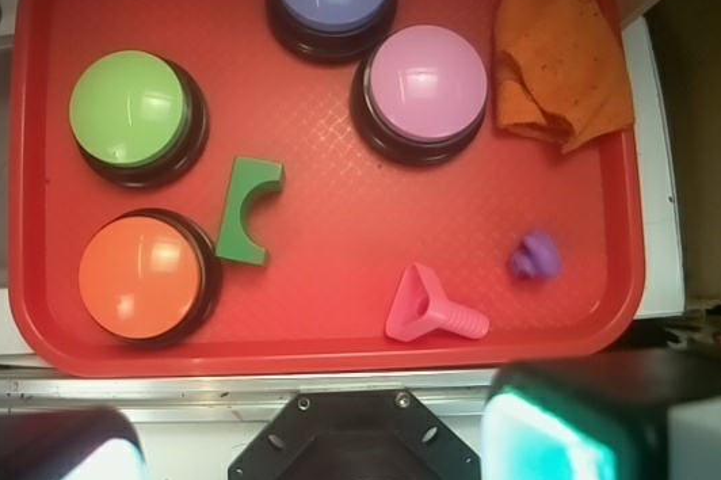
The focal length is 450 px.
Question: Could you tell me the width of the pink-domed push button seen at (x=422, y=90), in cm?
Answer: The real-world width of the pink-domed push button seen at (x=422, y=90) is close to 8.2 cm.

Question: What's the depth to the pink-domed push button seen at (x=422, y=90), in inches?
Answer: Seen from the camera, the pink-domed push button seen at (x=422, y=90) lies at a depth of 10.3 in.

